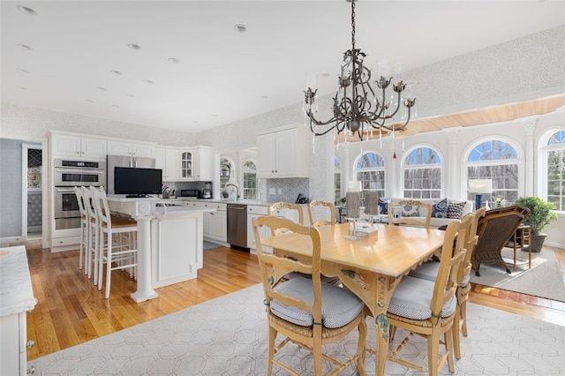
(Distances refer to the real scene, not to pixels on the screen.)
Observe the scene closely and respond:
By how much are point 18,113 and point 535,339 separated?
7.71 metres

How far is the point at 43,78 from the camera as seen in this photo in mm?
3645

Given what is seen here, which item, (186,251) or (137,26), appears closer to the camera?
(137,26)

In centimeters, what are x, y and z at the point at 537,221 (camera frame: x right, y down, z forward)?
(454, 61, 469)

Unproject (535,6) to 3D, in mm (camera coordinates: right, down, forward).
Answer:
(2149, -1541, 2236)

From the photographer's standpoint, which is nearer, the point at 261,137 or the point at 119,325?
the point at 119,325

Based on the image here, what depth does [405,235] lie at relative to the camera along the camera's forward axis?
2.21 metres

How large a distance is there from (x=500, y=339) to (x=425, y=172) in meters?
5.88

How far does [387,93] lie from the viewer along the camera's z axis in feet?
12.3

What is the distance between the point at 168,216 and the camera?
318 centimetres

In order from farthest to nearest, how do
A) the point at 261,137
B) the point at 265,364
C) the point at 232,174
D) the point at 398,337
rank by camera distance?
the point at 232,174, the point at 261,137, the point at 398,337, the point at 265,364

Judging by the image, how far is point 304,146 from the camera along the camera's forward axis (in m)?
4.46

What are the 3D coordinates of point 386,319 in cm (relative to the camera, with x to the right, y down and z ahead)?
(55, 70, 140)

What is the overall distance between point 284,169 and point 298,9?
2604 millimetres

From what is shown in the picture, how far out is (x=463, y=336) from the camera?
6.99 feet

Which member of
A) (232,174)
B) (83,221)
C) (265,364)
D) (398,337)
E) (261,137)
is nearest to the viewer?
(265,364)

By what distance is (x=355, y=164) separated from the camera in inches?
339

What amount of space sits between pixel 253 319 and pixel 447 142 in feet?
22.4

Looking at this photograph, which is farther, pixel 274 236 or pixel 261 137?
pixel 261 137

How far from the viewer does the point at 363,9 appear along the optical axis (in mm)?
2244

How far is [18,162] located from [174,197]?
3.35 metres

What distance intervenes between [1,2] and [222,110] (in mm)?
3214

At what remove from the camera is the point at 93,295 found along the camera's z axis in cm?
289
